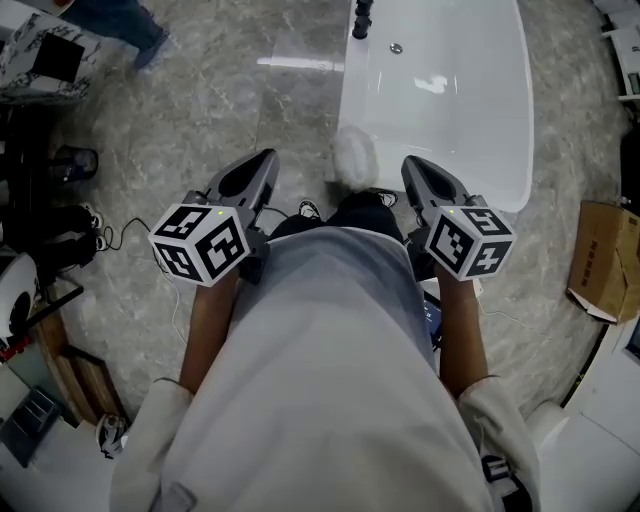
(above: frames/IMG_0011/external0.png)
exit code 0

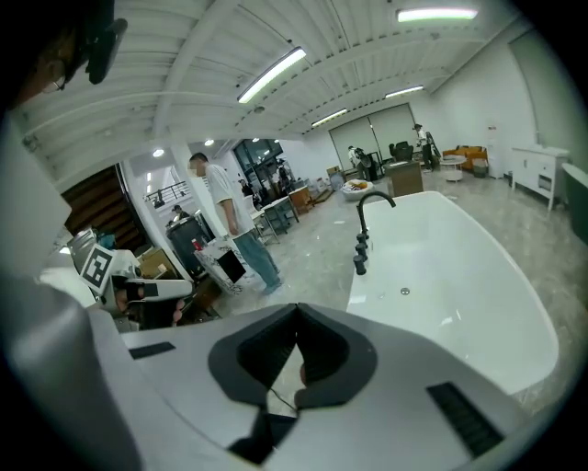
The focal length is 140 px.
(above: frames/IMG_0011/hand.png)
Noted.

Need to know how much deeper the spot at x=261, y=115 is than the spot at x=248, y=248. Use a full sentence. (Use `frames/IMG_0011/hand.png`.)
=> The extra depth of the spot at x=261, y=115 over the spot at x=248, y=248 is 3.9 feet.
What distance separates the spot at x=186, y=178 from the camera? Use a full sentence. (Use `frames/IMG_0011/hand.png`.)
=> The camera's distance to the spot at x=186, y=178 comes out to 6.0 feet.
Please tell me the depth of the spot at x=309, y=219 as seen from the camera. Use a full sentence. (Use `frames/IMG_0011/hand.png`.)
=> In camera coordinates, the spot at x=309, y=219 has a depth of 11.8 feet.
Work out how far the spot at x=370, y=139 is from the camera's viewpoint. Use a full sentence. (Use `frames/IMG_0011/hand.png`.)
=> Seen from the camera, the spot at x=370, y=139 lies at a depth of 14.0 feet.
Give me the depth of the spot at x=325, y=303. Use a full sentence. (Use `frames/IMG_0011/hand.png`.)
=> From the lens, the spot at x=325, y=303 is about 3.9 feet away.
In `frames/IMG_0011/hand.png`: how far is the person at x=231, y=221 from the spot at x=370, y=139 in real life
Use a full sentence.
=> The distance separating the spot at x=370, y=139 and the person at x=231, y=221 is roughly 18.9 feet.
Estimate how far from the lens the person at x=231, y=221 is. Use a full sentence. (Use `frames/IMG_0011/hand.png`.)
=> The person at x=231, y=221 is at a depth of 4.1 feet.
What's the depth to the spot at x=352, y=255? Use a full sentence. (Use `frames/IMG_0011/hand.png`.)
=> The range from the camera to the spot at x=352, y=255 is 5.3 feet.
